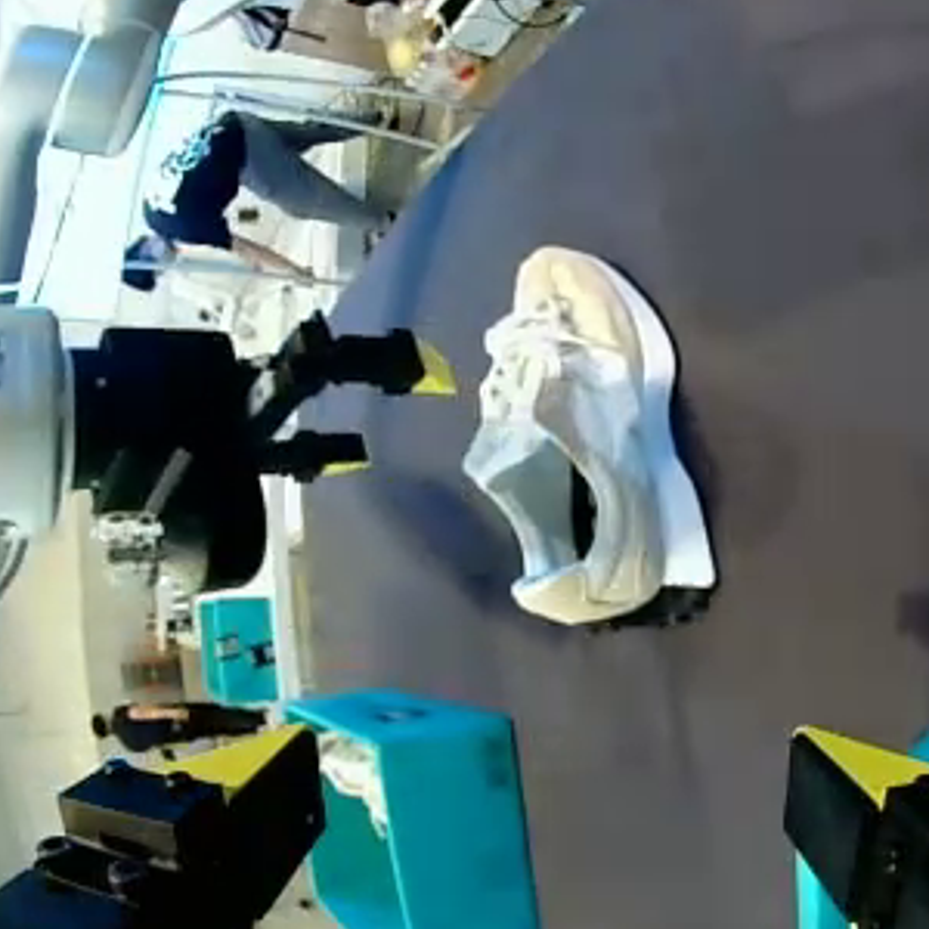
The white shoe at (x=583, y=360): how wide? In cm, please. About 13.3 cm
